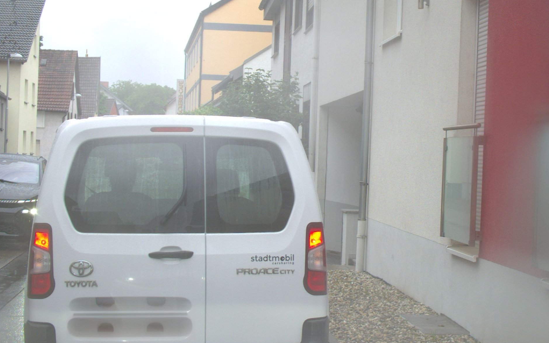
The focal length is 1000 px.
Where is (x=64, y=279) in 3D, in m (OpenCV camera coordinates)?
(-1.13, 0.58, 5.38)

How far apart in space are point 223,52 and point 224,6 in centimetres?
246

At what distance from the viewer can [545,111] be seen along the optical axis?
23.7 ft

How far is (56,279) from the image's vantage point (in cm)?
536

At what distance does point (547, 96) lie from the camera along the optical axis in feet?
23.3

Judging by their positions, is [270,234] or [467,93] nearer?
[270,234]

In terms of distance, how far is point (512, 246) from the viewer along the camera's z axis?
7.88m

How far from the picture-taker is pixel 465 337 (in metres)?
8.74

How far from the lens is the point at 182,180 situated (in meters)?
5.52

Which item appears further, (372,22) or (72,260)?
(372,22)

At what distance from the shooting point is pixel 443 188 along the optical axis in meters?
10.2

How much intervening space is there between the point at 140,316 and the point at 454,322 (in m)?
4.74

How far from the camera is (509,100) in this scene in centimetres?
807

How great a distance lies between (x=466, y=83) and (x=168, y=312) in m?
4.91

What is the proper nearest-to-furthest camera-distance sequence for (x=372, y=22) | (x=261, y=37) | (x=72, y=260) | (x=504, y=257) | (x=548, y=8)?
(x=72, y=260), (x=548, y=8), (x=504, y=257), (x=372, y=22), (x=261, y=37)

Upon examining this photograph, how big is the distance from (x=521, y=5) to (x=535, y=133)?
107cm

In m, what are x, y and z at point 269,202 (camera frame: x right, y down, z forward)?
(-0.03, 0.18, 5.62)

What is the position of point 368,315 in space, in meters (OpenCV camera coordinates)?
(0.95, 1.44, 10.05)

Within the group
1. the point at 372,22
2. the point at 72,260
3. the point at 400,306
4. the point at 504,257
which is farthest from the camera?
the point at 372,22

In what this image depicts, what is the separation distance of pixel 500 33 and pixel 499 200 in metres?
1.39

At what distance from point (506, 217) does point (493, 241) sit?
0.37 m

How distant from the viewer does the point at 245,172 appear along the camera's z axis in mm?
5600
